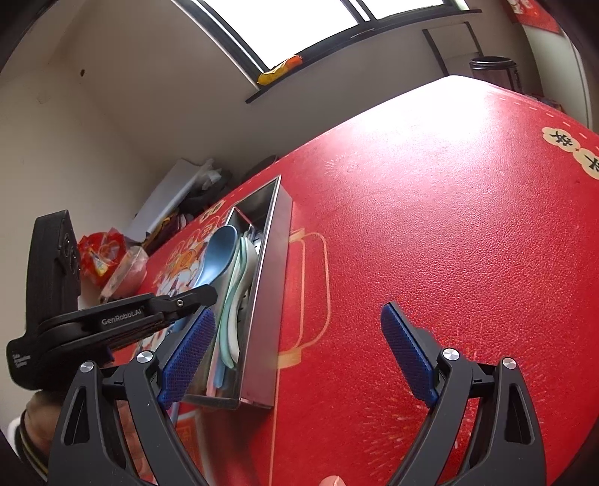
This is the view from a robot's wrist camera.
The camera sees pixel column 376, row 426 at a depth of 3.7 inches.
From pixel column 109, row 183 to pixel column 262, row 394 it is 54.5 inches.
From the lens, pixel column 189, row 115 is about 41.4 inches away.
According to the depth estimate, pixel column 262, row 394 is 5.2 inches from the camera.
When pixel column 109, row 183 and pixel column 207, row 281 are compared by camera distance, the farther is pixel column 109, row 183.
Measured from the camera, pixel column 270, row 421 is 5.1 inches away.
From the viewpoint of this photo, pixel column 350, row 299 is 6.5 inches away.
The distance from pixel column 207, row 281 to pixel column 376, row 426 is 7.1 inches.
